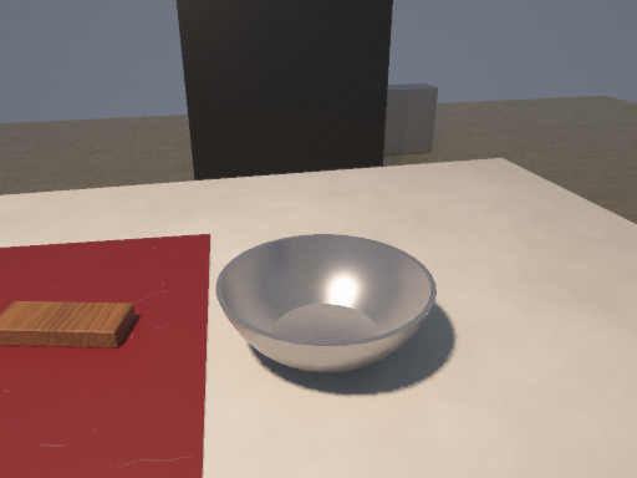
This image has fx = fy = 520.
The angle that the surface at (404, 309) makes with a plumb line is 37 deg.
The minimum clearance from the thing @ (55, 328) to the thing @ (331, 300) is 6 cm.
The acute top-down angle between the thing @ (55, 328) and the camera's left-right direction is 2 deg.
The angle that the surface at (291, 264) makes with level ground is 60 deg.
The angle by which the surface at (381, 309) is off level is 42 deg.
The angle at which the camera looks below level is 25 deg.
